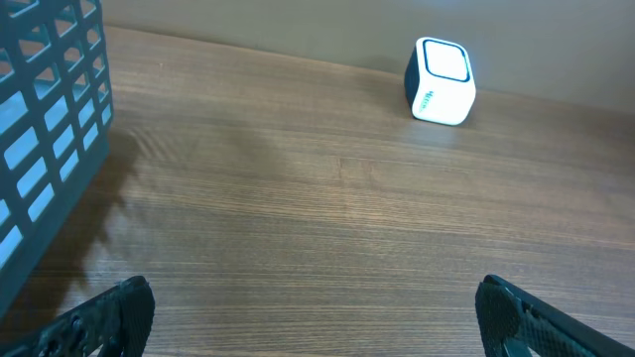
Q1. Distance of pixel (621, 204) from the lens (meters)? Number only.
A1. 0.432

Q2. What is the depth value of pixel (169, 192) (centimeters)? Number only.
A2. 29.6

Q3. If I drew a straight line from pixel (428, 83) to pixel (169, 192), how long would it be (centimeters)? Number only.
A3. 37.3

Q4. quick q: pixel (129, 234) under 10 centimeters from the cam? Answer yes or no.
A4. no

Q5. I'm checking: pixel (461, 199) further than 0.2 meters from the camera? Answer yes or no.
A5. yes

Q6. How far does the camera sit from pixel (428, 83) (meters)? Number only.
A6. 0.465

